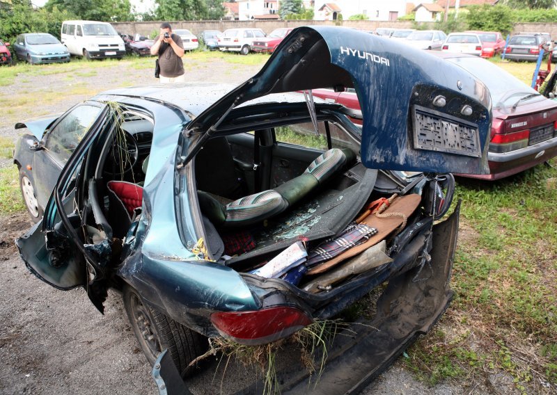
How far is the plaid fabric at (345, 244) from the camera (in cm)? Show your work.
Opposite edges: (305, 265), (375, 228)
Real span ≈ 41.8 cm
Span in the image = √((375 - 305)² + (265 - 228)²) = 79 px
Focal length ≈ 410 px
Depth = focal length × real span / span in the image = 410 × 41.8 / 79 = 216.9 cm
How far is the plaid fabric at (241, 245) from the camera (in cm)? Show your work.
Opposite edges: (223, 244), (255, 244)
Real span ≈ 19.4 cm
Span in the image = 255 - 223 = 32 px
Depth = focal length × real span / span in the image = 410 × 19.4 / 32 = 248.6 cm
